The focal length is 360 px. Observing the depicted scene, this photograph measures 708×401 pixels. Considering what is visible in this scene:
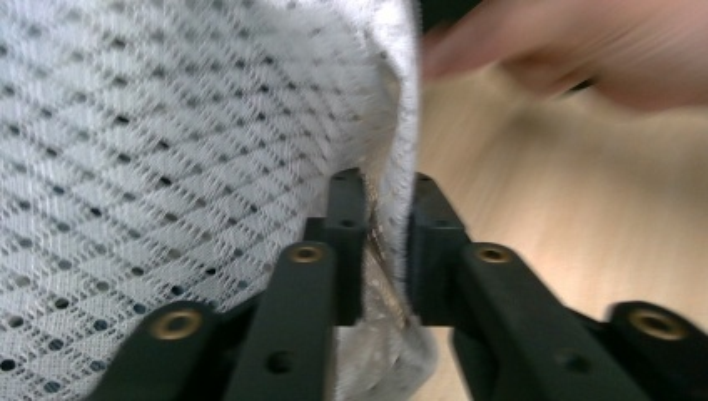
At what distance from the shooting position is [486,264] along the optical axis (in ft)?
0.225

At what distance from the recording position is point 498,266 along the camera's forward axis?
0.068 m

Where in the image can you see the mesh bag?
(167, 149)

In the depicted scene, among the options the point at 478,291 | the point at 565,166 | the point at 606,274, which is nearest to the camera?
the point at 478,291

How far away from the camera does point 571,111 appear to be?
0.196 metres

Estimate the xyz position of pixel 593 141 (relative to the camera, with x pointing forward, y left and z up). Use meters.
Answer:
(0.187, -0.124, 0.031)

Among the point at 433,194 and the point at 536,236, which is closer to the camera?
the point at 433,194

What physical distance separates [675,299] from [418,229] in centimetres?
14.3

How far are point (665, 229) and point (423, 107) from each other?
0.127 metres

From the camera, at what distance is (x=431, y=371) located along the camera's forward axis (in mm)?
126

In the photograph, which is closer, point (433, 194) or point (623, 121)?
point (433, 194)

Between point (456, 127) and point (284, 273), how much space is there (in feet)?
0.487

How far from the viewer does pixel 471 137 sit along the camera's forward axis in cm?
18.7

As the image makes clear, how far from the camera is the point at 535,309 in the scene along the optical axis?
57 mm

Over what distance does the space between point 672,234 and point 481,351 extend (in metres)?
0.159

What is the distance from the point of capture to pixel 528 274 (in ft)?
0.216

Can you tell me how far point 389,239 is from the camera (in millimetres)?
90

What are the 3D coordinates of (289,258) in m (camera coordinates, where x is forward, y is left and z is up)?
(0.073, 0.013, -0.011)
